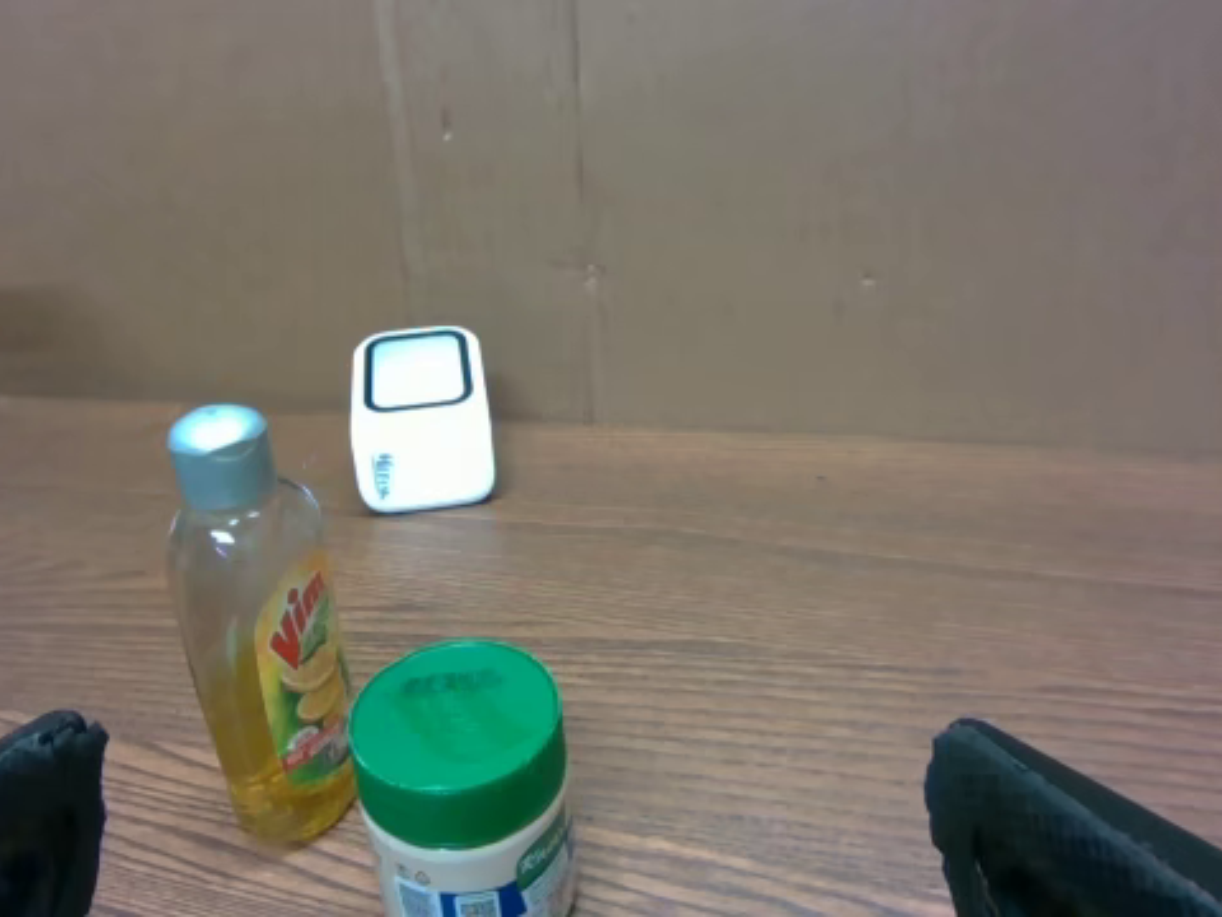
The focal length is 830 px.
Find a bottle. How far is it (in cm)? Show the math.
Position in the image: (250, 584)
Opposite edges: (184, 635), (332, 609)
Size in the image = sqrt((332 - 184)**2 + (635 - 609)**2) = 150 px
Physical size ~ 5.0 cm
Depth = focal length * physical size / size in the image = 830 * 5.0 / 150 = 27.7 cm
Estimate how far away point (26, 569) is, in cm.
51.3
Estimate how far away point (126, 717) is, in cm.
38.3
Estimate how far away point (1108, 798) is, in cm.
7.2
